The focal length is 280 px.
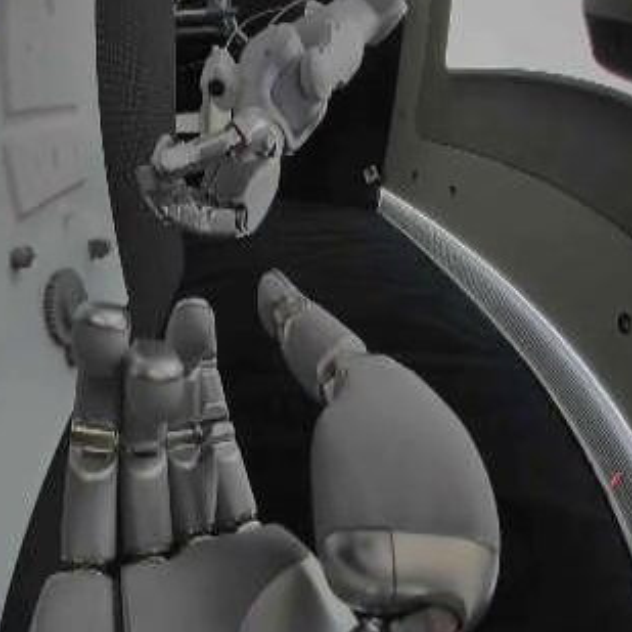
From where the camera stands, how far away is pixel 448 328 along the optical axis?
4.791 ft

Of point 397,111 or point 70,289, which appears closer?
point 70,289

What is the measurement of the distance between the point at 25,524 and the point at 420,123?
2.88m

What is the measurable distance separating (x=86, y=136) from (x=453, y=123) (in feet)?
7.60

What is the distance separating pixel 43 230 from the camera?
0.522 feet

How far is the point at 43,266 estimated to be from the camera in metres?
0.16

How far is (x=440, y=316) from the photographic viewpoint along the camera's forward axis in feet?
5.05

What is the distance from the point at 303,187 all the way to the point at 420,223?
1.23m

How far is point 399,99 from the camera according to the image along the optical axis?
253.6 centimetres

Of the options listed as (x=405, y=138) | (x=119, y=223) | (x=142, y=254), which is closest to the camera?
(x=119, y=223)

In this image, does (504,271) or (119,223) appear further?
(504,271)

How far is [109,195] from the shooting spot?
0.941 ft

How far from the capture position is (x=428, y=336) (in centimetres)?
137.1

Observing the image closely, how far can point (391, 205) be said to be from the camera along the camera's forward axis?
2818 mm

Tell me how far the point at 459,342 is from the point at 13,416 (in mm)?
1589

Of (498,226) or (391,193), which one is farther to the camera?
(391,193)

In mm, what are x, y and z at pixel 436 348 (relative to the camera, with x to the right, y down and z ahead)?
(597, 112, 1307)

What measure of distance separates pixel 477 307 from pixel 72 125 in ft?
6.51

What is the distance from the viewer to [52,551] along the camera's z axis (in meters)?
0.13

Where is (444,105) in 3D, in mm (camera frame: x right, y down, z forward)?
(1055, -1339, 1907)

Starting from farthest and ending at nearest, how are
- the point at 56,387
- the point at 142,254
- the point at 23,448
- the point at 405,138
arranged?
the point at 405,138, the point at 142,254, the point at 56,387, the point at 23,448

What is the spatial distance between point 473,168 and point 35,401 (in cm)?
222.4

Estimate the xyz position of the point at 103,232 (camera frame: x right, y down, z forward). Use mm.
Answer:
(-259, -96, 274)
